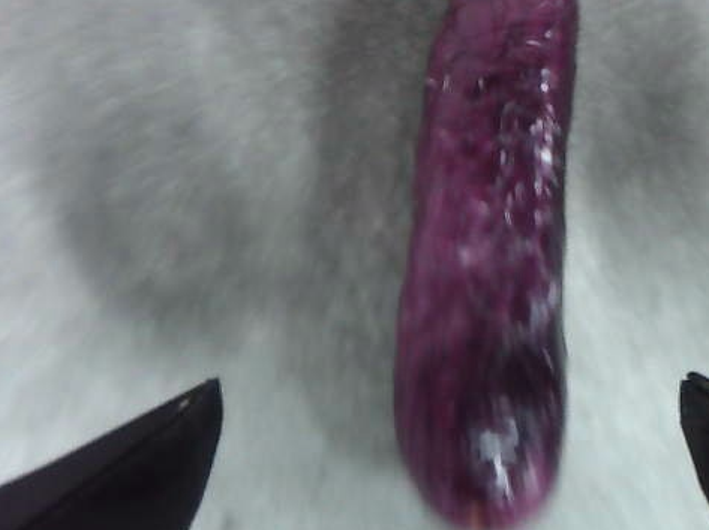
aim check on the eggplant at (495, 246), tolerance 1 centimeter
Format: JSON

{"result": false}

How far ahead, along the approach direction, is the eggplant at (495, 246) from the gripper fingers? Answer in cm. Format: JSON

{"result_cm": 3.2}

